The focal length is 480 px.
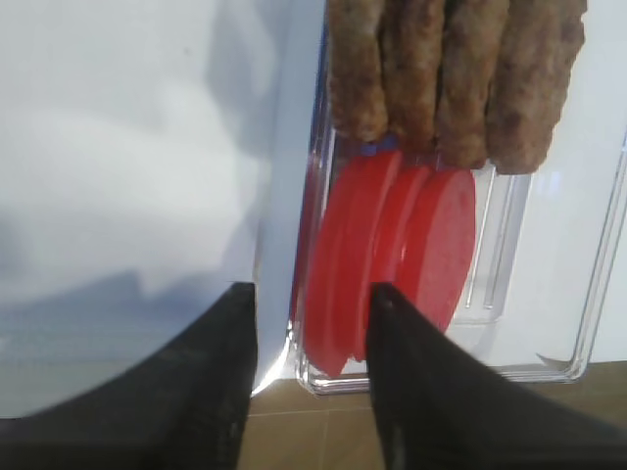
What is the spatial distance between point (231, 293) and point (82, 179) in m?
0.10

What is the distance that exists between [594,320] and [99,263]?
0.26 meters

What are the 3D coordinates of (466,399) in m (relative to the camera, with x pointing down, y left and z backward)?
(0.025, -0.021, -0.066)

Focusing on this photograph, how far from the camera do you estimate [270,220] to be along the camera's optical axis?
0.20 meters

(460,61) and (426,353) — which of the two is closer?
(426,353)

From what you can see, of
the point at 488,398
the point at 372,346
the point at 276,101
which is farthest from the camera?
the point at 276,101

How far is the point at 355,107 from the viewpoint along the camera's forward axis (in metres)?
0.14

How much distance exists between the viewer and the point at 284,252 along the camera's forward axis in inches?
8.05

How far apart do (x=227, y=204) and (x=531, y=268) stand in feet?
0.54

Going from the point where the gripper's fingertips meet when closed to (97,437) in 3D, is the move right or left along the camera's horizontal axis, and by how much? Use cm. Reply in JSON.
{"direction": "left", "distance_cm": 2.4}

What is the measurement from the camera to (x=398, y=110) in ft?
0.49

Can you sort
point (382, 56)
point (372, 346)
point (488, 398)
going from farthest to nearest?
1. point (382, 56)
2. point (372, 346)
3. point (488, 398)

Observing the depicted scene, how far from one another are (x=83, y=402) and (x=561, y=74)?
0.21 m

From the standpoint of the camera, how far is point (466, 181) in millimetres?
198

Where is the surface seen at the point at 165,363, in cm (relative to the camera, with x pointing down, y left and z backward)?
(2.3, 2.5, -7.8)

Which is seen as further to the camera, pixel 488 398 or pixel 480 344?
pixel 480 344

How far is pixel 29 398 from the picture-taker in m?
0.18

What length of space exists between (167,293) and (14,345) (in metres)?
0.06

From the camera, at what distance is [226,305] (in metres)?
0.10

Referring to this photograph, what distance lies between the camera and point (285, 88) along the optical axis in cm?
18.8

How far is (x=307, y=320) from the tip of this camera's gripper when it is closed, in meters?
0.02

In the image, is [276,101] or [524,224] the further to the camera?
[524,224]

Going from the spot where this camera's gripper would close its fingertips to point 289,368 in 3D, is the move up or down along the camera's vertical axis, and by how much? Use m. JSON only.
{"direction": "down", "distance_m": 0.044}

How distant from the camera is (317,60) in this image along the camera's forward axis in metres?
0.19

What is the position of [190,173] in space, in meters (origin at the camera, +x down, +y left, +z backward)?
(-0.018, 0.048, -0.185)

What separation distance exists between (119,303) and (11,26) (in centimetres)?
10.3

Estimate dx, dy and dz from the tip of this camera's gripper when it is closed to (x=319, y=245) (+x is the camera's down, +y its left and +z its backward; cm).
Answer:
(-1.8, -0.2, -2.1)
